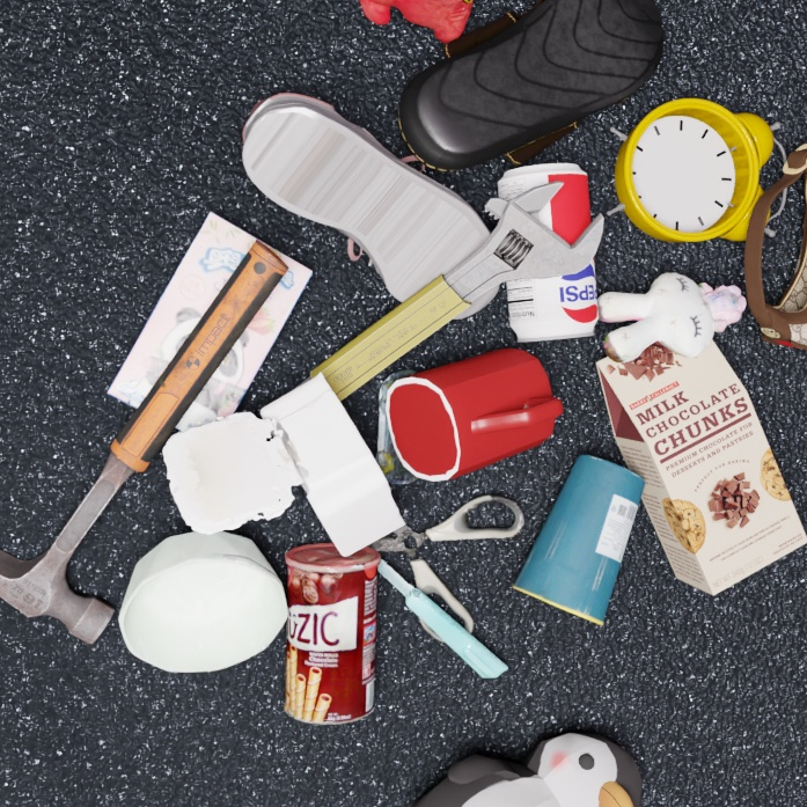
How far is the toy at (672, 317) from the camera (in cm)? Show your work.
Opposite edges: (598, 316), (746, 304)
Actual size across the view ≈ 11.8 cm
Size in the image = √((746 - 598)² + (316 - 304)²) = 148 px
Focal length ≈ 1060 px
Depth = focal length × actual size / size in the image = 1060 × 11.8 / 148 = 84.5 cm
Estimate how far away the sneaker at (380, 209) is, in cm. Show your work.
Opposite edges: (253, 110), (453, 268)
Actual size across the view ≈ 19.1 cm
Size in the image = √((453 - 253)² + (268 - 110)²) = 255 px
Depth = focal length × actual size / size in the image = 1060 × 19.1 / 255 = 79.4 cm
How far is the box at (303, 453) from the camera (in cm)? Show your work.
Opposite edges: (187, 525), (370, 450)
Actual size across the view ≈ 13.8 cm
Size in the image = √((370 - 187)² + (525 - 450)²) = 198 px
Depth = focal length × actual size / size in the image = 1060 × 13.8 / 198 = 73.9 cm
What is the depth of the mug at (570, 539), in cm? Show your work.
Opposite edges: (620, 465), (558, 608)
Actual size across the view ≈ 12.6 cm
Size in the image = √((620 - 558)² + (608 - 465)²) = 156 px
Depth = focal length × actual size / size in the image = 1060 × 12.6 / 156 = 85.6 cm
